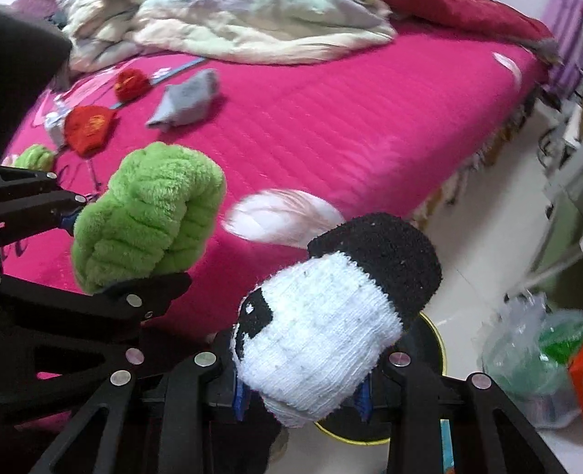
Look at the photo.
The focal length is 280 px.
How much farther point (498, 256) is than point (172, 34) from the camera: 304 millimeters.
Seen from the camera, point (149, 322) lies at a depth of 202 millimeters.
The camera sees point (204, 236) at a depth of 144 millimeters.
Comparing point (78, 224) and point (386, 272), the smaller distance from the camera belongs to point (386, 272).
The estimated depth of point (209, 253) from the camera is 221 millimeters.
